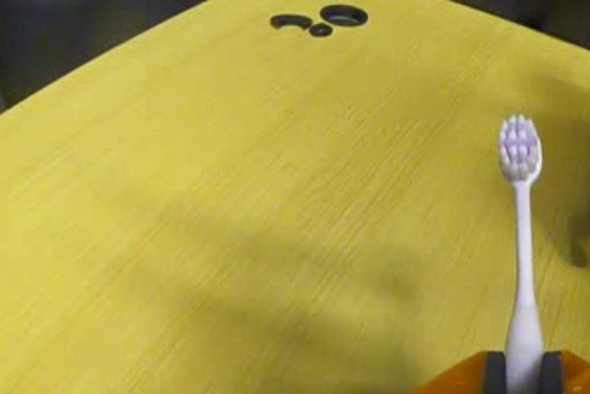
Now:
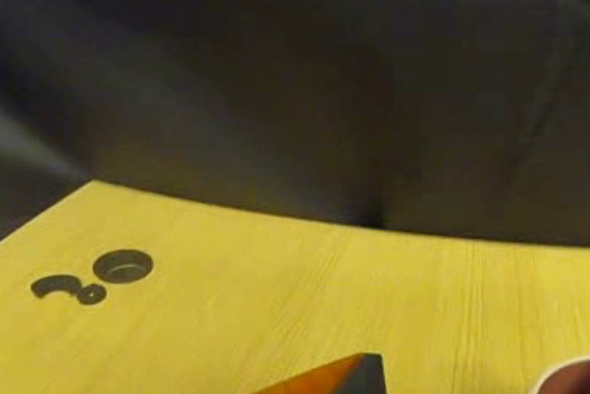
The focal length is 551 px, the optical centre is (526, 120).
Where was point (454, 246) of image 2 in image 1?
[586, 55]
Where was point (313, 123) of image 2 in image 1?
out of view
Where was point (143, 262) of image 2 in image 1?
[359, 15]
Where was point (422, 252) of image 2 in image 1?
[563, 52]
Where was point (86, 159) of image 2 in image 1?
out of view
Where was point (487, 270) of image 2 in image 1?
out of view
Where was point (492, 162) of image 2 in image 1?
out of view
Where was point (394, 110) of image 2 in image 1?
out of view
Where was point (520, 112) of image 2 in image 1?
out of view
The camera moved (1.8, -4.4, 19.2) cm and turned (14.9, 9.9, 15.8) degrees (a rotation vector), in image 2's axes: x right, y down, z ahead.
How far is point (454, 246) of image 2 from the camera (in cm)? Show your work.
Same point in image 1: (586, 55)
Lens distortion: too large to triangulate
Depth ≈ 46.0 cm
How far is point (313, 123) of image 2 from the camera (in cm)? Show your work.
Same point in image 1: out of view, so can't triangulate
Depth ≈ 40.4 cm
